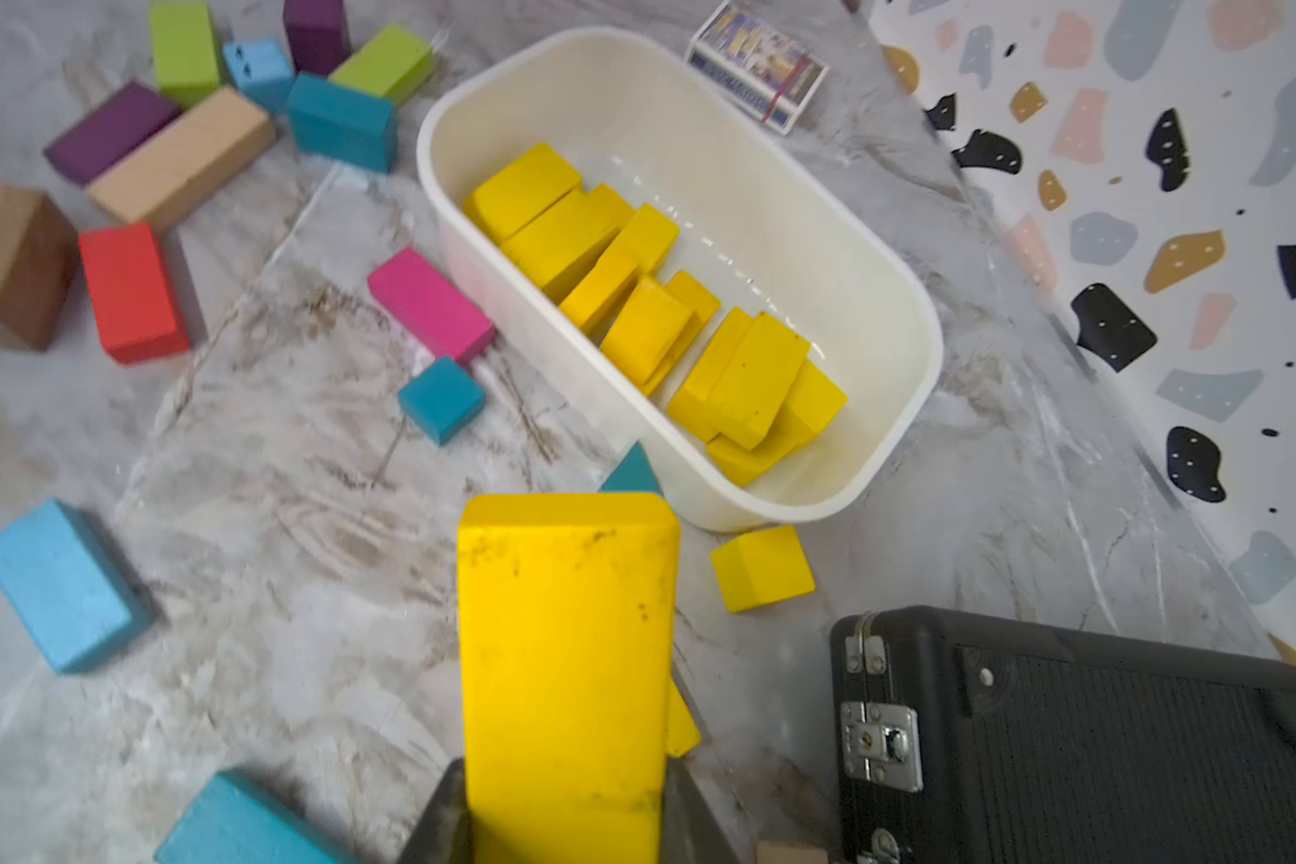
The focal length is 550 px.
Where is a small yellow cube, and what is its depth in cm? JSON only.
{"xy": [652, 318], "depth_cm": 26.3}
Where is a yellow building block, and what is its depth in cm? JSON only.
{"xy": [565, 562], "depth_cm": 7.4}
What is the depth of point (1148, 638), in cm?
30.7
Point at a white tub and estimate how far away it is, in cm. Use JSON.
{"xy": [597, 94], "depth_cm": 30.2}
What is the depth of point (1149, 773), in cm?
21.1
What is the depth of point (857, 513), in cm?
29.7
